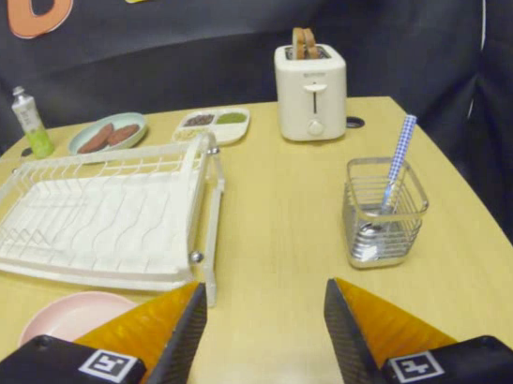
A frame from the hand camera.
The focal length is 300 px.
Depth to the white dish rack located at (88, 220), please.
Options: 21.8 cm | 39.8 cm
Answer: 39.8 cm
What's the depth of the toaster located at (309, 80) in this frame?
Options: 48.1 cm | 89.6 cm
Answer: 48.1 cm
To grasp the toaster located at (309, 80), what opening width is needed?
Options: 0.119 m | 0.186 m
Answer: 0.119 m
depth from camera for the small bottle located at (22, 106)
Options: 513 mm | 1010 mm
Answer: 513 mm
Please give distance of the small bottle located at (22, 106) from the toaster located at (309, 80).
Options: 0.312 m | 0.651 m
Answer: 0.651 m
